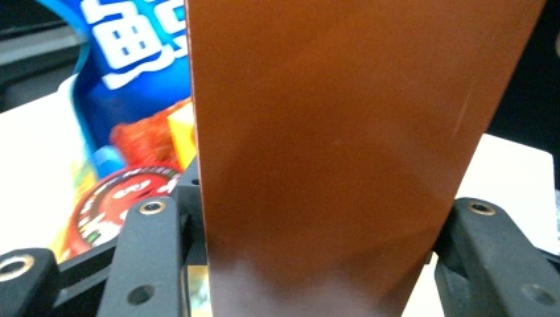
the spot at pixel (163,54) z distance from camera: 15.4cm
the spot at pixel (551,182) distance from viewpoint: 25.8cm
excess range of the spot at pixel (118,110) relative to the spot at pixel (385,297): 6.3cm
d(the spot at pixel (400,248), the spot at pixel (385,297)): 2.0cm
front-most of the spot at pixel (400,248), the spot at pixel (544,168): the spot at pixel (400,248)
